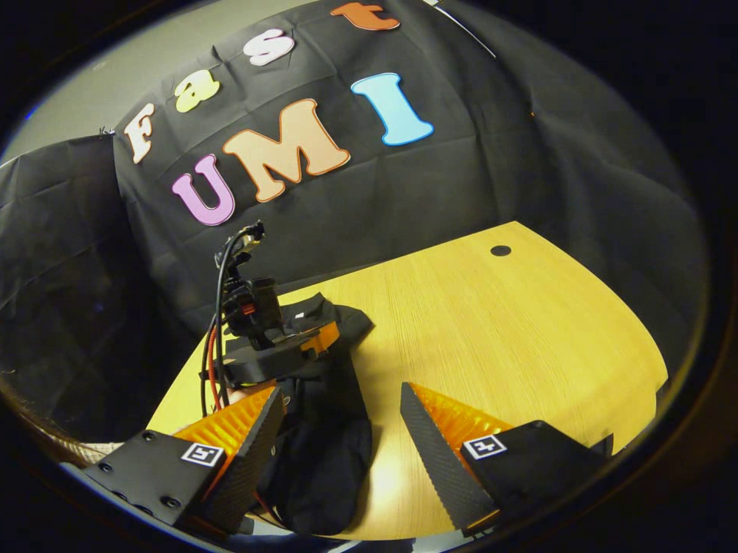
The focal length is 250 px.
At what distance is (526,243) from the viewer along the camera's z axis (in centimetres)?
55.9

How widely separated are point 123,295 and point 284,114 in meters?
1.11

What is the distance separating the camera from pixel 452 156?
0.64 meters

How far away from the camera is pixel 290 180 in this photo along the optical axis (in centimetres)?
74.0

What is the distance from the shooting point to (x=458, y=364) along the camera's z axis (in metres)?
0.31

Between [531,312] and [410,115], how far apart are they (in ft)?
2.17

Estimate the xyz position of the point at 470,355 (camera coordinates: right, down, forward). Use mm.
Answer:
(146, 119, 319)

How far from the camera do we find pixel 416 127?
2.029 ft

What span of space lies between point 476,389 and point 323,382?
0.22 m

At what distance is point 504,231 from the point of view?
0.65 m

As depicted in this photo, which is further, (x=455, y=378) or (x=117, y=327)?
(x=117, y=327)

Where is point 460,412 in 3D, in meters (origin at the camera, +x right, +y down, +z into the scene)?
(0.049, 0.075, 0.105)

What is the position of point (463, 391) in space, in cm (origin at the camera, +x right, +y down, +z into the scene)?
(12.3, 15.4, 26.7)

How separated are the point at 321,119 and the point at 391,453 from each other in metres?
0.89

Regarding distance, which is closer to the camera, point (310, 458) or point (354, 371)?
point (310, 458)

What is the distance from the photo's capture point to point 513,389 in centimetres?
24.1

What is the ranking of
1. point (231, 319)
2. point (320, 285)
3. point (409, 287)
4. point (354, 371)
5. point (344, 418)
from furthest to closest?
point (320, 285), point (409, 287), point (354, 371), point (344, 418), point (231, 319)

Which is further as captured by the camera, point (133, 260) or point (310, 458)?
point (133, 260)

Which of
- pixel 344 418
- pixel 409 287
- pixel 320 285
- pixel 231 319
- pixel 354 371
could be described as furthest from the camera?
pixel 320 285

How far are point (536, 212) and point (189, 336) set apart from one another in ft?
5.53

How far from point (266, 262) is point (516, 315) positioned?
821 millimetres

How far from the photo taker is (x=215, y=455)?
0.05 metres

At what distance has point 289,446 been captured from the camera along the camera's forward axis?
243 mm
